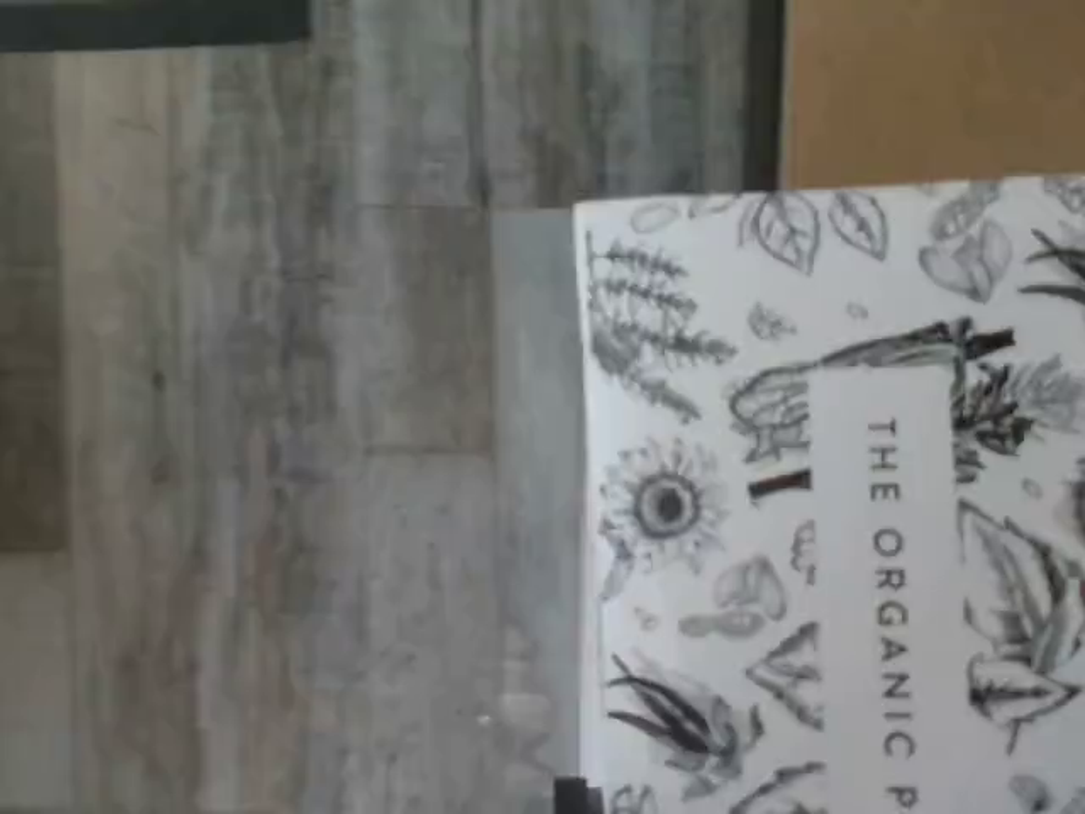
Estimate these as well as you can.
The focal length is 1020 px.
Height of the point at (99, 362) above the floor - 0 cm
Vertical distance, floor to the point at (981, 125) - 8 cm
